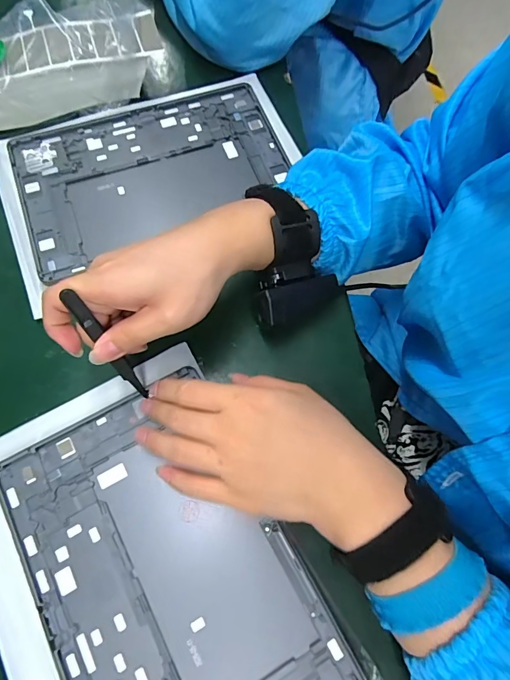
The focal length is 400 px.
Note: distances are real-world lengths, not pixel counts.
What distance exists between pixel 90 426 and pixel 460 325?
267 millimetres

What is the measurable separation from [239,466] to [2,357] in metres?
0.224

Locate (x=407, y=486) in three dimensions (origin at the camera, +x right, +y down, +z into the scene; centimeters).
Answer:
(8.5, 8.3, 22.6)

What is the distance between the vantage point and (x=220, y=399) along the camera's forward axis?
0.253 metres

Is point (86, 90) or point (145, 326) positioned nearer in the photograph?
point (145, 326)

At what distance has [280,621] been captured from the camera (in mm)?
271

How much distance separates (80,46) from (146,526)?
17.21 inches

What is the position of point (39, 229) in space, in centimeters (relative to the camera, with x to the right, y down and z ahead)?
(-19.8, -10.1, 36.9)

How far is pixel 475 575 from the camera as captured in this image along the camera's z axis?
8.27 inches

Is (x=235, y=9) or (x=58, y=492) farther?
(x=235, y=9)

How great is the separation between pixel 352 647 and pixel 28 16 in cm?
59.1

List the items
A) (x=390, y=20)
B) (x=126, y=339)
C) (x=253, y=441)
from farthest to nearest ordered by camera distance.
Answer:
(x=390, y=20), (x=126, y=339), (x=253, y=441)

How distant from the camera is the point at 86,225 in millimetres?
376

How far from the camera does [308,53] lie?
1.966 ft

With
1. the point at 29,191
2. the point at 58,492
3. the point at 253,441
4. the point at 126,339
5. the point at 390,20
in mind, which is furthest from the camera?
the point at 390,20

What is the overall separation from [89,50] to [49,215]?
0.165m

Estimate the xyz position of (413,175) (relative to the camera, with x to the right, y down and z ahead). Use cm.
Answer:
(12.6, -13.0, 32.4)

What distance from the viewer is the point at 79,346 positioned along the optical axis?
0.874ft

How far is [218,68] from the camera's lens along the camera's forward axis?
45.0 centimetres

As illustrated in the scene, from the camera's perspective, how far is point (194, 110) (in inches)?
16.86

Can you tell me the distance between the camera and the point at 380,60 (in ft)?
2.218

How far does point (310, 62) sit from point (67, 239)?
18.52 inches

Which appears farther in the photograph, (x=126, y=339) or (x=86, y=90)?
(x=86, y=90)
